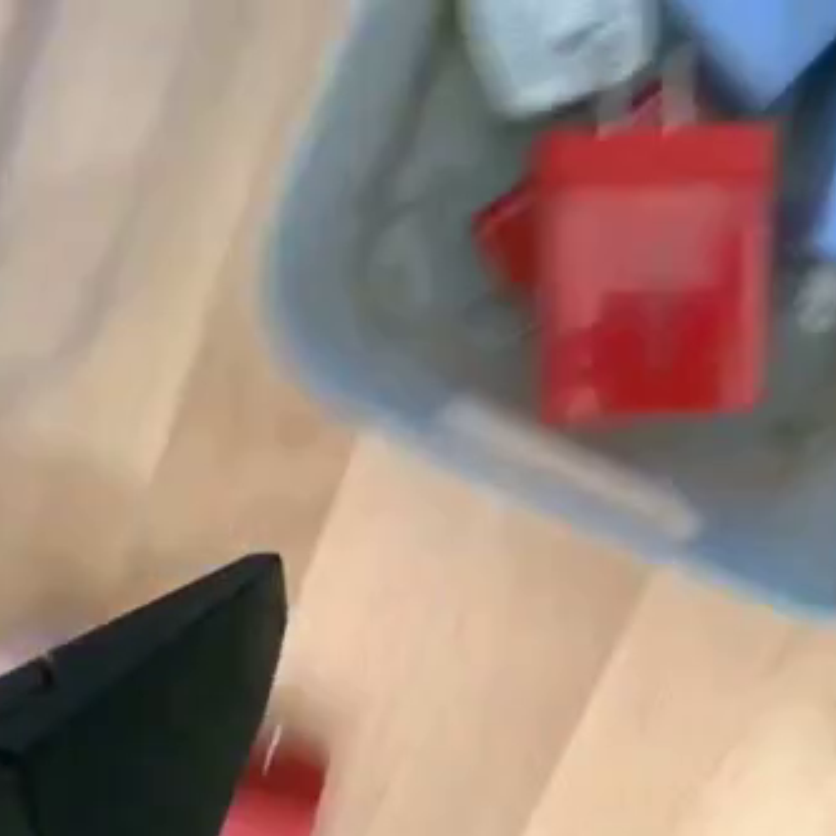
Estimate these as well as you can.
The white plug at column 557, row 49 sits 15.4 centimetres from the camera.
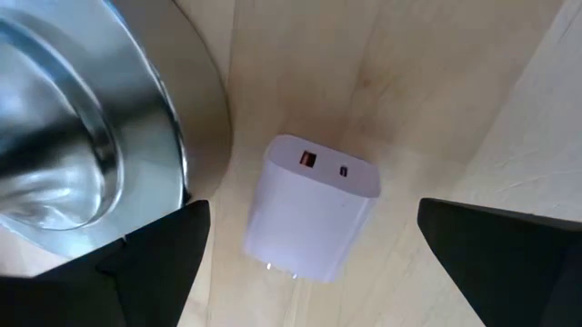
The white adapter sits 9.5 centimetres from the camera.
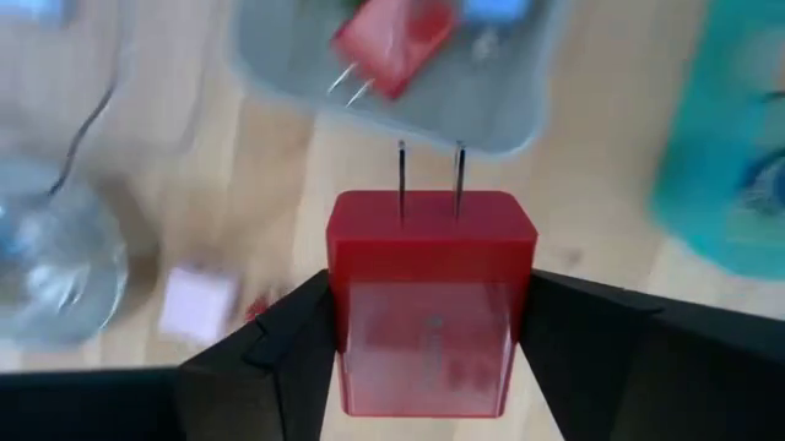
The red plug block at column 432, row 268 sits 8.5 centimetres from the camera.
